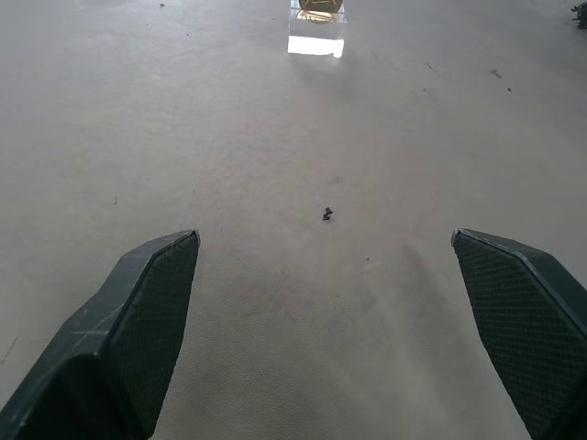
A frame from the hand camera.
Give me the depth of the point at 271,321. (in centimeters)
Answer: About 11.2 cm
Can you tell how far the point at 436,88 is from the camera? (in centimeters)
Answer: About 19.6 cm
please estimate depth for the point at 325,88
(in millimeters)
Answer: About 186 mm
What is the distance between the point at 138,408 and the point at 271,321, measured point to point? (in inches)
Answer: About 2.1 in
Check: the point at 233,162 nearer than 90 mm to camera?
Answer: No
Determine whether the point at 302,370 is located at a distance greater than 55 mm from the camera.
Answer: Yes
